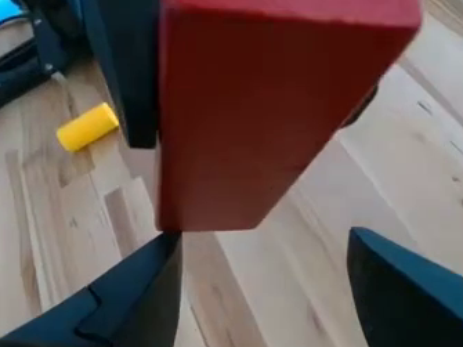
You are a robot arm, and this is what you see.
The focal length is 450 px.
If we keep only the pixel columns to the right of the yellow block at (97,122)'s center, is the red block at (290,14)'s center kept? -> yes
If you pull the yellow block at (97,122) toward the centre of the photo, on which side of it are you, left or right? -> right
Is the sign of range_to(the yellow block at (97,122)) minus range_to(the red block at (290,14)) positive or negative? -> positive
Is it true that the yellow block at (97,122) is closer to the camera than the red block at (290,14)? -> no
